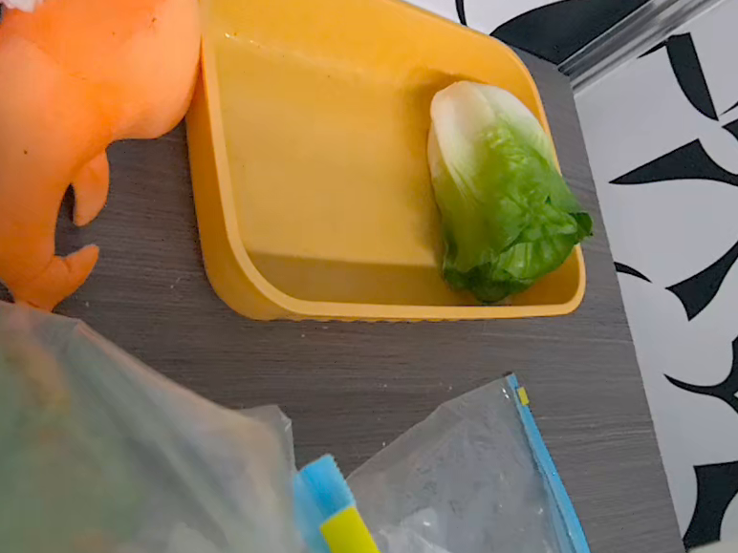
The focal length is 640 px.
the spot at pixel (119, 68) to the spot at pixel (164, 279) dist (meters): 0.127
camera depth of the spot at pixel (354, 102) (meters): 0.558
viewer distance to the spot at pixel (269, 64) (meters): 0.505
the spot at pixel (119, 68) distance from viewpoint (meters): 0.333
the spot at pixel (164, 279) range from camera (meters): 0.402
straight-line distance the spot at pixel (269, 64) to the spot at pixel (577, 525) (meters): 0.446
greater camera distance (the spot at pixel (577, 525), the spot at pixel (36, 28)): spot at pixel (577, 525)
